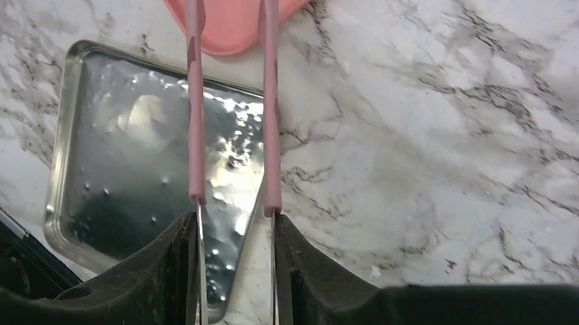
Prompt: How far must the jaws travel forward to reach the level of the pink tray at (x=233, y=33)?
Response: roughly 155mm

